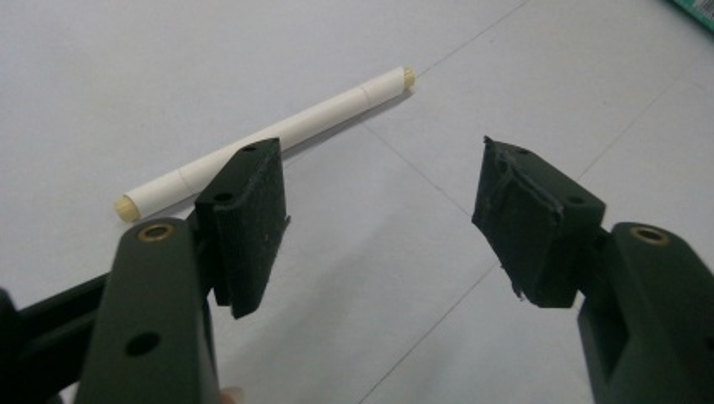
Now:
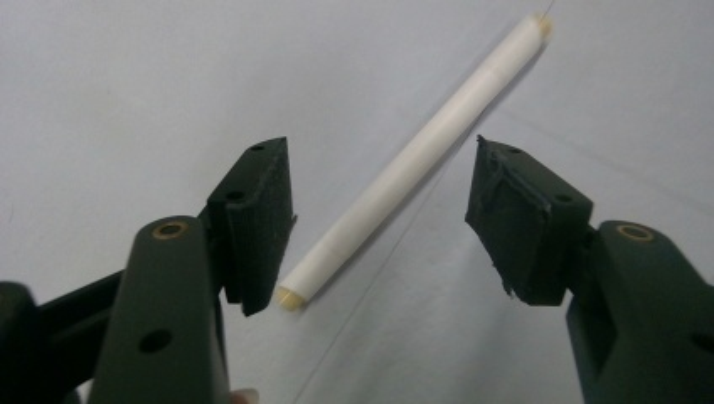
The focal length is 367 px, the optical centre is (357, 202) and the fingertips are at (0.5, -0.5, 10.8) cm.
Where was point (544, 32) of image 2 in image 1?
[409, 82]
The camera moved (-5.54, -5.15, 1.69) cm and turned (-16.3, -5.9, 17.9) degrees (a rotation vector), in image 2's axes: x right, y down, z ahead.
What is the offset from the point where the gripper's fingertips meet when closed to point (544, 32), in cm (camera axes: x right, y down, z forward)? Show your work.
Match in image 1: (409, 82)
Lens distortion: small
Corrected for the turn = (409, 82) rotated by (16.3, 5.9, -17.9) degrees = (394, -70)
Disparity in x = 394 - 544 = -150 px
Pixels from centre = 394 - 357 = 37 px
Depth = (focal length · move right - pixels from centre · move ahead) / disparity = (367 · (-5.54) - 37 · 1.69) / (-150) = (-2033.18 - 62.53) / (-150) = -2095.71 / (-150) = 14.0 cm
Right of the camera = (x - centre x) · depth / focal length = (544 - 357) · 14.0 / 367 = 7.1 cm
Down from the camera = (y - centre y) · depth / focal length = (32 - 202) · 14.0 / 367 = -6.5 cm
Offset = (right, down, depth) - fingertips = (7.1, -6.5, 14.0) - (0.5, -0.5, 10.8) = (6.6, -6.0, 3.2) cm
Between the fingers? no
